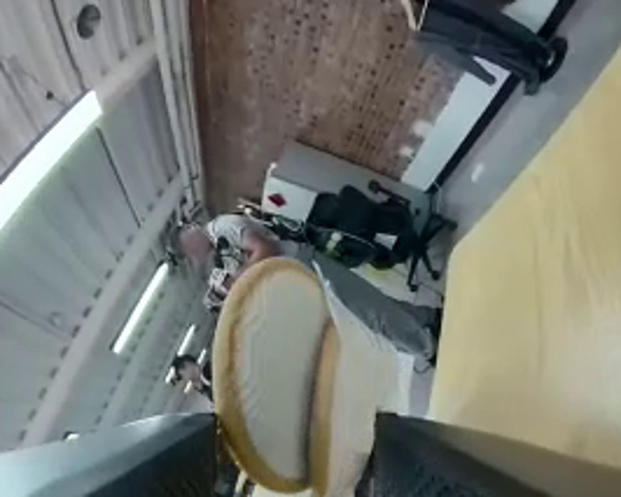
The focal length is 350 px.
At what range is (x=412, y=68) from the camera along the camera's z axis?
2411mm

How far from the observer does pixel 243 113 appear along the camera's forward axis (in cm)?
330.9

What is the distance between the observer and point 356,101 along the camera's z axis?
9.252 ft

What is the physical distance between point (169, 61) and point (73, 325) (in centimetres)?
277.2

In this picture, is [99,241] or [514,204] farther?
[99,241]

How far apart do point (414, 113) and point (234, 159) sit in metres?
2.113

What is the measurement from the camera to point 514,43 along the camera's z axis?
5.817 feet

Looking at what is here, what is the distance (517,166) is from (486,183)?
34.7cm

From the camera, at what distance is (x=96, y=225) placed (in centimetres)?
307.7

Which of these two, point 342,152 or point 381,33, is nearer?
point 381,33

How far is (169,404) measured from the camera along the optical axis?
15.820 ft

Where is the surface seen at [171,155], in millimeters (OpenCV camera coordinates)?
(-1688, -1145, 4038)

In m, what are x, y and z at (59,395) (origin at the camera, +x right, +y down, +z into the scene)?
(-2.546, 1.521, 2.968)

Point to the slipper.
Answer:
(267, 367)

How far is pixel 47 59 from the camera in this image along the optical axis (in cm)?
175.9

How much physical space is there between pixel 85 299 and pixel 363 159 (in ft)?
10.493

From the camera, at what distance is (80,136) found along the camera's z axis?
1.967 meters

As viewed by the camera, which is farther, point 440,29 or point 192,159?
point 192,159
